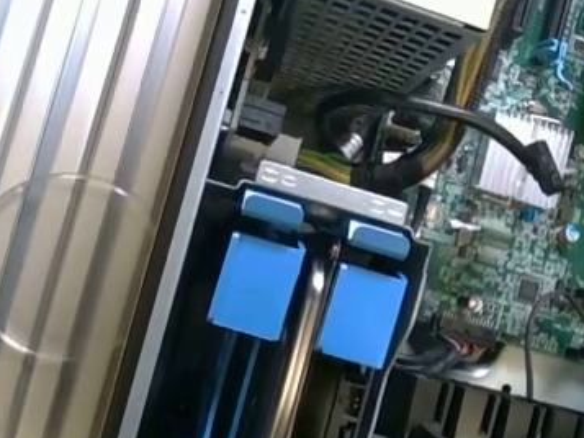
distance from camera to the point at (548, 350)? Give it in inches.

Roughly 13.4 inches

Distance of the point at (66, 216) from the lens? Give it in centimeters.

Roughly 32.9 centimeters

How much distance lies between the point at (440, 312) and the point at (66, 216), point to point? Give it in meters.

Roughly 0.198 meters

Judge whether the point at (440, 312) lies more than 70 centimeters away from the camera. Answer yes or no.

No

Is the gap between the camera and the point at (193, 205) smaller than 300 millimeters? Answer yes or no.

Yes

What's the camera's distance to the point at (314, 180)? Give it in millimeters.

Roughly 182 millimeters

